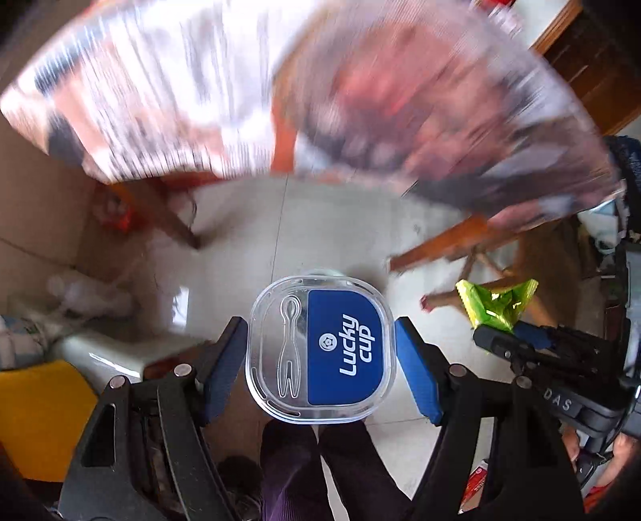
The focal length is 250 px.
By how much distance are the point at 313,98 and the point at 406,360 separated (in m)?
0.169

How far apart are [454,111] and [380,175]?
0.347 ft

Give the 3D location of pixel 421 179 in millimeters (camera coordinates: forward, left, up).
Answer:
(229, -104, 81)

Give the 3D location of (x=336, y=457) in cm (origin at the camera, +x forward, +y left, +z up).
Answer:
(43.3, -3.7, -46.2)

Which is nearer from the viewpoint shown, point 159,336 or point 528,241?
point 528,241

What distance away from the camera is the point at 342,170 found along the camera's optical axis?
23.1 centimetres

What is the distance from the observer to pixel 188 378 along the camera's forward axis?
0.218 feet

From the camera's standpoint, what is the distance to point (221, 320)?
2.205ft

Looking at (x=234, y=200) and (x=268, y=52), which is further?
(x=234, y=200)

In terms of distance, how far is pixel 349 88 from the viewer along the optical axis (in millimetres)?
135

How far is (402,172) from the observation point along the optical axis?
22.1cm

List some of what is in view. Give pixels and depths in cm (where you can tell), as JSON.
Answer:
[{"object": "tiled floor", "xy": [321, 225], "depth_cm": 79.8}, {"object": "clear plastic cup", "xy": [321, 349]}]

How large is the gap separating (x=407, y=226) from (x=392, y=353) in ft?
2.695

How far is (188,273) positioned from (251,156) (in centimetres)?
59.3

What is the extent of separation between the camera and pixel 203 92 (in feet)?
0.444

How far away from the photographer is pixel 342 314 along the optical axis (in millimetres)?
116

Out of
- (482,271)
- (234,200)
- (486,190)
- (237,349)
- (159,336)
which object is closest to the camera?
(237,349)

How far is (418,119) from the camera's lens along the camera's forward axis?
5.99 inches
